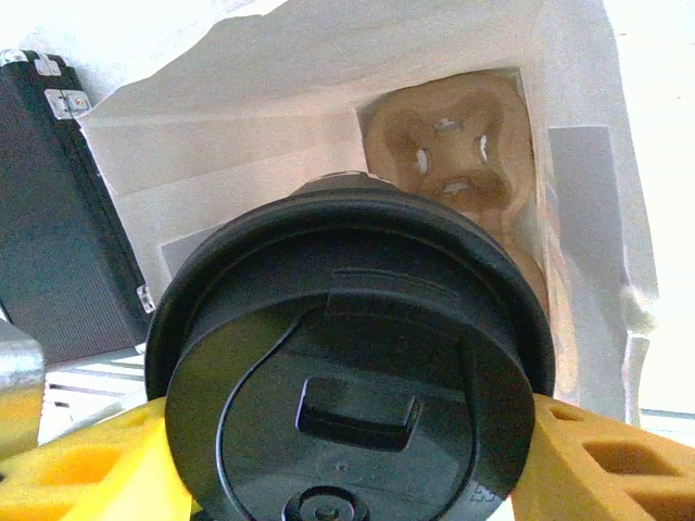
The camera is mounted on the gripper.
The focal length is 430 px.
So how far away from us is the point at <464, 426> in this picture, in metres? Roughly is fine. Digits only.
0.08
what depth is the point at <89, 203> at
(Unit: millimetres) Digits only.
390
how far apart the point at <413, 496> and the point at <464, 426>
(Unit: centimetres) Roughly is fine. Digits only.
2
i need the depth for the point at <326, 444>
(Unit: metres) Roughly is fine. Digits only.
0.08
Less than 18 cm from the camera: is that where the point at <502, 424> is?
Yes
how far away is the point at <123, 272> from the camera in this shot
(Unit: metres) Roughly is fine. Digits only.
0.41
